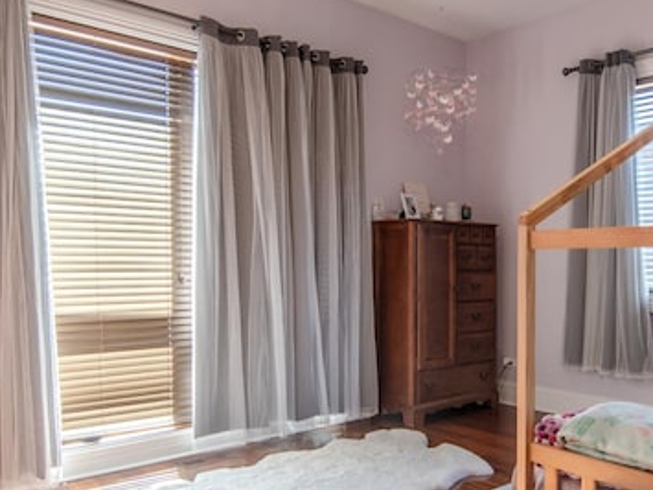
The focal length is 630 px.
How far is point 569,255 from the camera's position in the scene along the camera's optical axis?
3841 millimetres

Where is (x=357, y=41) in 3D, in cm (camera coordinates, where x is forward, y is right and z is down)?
(407, 21, -129)

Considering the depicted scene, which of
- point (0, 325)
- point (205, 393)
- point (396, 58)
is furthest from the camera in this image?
point (396, 58)

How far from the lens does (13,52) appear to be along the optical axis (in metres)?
2.85

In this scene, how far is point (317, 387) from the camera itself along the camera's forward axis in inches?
144

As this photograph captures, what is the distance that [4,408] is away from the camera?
2778 millimetres

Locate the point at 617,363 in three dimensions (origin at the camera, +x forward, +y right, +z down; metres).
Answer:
(3.54, 1.72, 0.70)

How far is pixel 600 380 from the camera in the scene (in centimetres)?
373

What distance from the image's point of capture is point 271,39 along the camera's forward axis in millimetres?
3569

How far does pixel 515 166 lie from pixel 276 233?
6.02ft

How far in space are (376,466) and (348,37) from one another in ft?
8.46

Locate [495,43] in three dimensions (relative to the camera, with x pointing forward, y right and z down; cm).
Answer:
(448, 122, -145)

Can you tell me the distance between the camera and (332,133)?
12.3 feet

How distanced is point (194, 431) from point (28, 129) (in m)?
1.61

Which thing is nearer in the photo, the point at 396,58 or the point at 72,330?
the point at 72,330

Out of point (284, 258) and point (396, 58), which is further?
point (396, 58)

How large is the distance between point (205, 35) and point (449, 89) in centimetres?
153

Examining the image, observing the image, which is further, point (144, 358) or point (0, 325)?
point (144, 358)

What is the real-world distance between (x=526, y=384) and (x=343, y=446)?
6.19ft

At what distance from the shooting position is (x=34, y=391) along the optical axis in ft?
9.34

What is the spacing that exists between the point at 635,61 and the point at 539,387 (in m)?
2.15

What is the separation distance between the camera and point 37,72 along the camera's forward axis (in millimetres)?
3032

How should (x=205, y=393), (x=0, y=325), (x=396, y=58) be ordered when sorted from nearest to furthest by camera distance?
(x=0, y=325), (x=205, y=393), (x=396, y=58)
